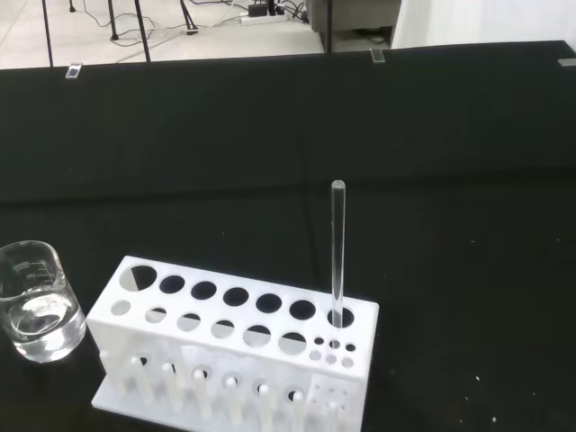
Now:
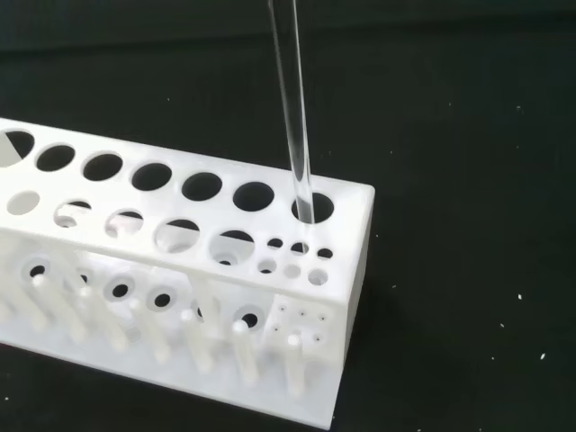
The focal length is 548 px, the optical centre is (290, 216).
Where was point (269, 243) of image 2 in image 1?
[315, 341]
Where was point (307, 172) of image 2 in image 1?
[341, 297]
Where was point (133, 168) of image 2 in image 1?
[223, 291]
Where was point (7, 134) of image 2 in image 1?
[133, 267]
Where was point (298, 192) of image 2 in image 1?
[335, 307]
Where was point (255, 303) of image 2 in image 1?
[298, 384]
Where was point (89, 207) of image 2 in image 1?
[198, 318]
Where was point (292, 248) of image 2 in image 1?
[330, 344]
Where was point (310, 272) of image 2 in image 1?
[343, 359]
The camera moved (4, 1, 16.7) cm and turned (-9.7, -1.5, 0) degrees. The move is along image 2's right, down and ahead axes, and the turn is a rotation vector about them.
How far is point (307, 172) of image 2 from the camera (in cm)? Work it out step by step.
Same point in image 1: (341, 297)
Lens distortion: small
With the camera's turn undone = (341, 297) rotated by (9.7, 1.5, 0) degrees = (355, 204)
Shift in x = 355 - 307 = 48 px
Pixels from centre = 355 - 290 = 65 px
Depth = (focal length * move right - pixels from centre * move ahead) / shift = (548 * 4 - 65 * 16.7) / 48 = (2192 - 1085.5) / 48 = 1106.5 / 48 = 23.1 cm
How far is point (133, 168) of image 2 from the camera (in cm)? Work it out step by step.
Same point in image 1: (223, 291)
Lens distortion: small
With the camera's turn undone = (223, 291) rotated by (9.7, 1.5, 0) degrees = (238, 198)
Shift in x = 238 - 133 = 105 px
Pixels from centre = 238 - 290 = -52 px
Depth = (focal length * move right - pixels from centre * move ahead) / shift = (548 * 4 - (-52) * 16.7) / 105 = (2192 - (-868.4)) / 105 = 3060.4 / 105 = 29.1 cm
